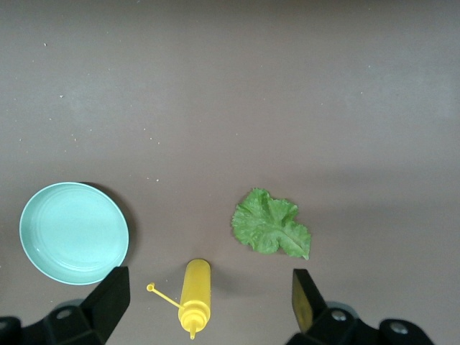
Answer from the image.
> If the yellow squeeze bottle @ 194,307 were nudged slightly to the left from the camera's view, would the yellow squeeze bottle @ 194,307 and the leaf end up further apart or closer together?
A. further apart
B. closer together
A
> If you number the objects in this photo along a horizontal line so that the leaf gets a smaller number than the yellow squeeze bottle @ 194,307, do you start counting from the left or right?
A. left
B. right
B
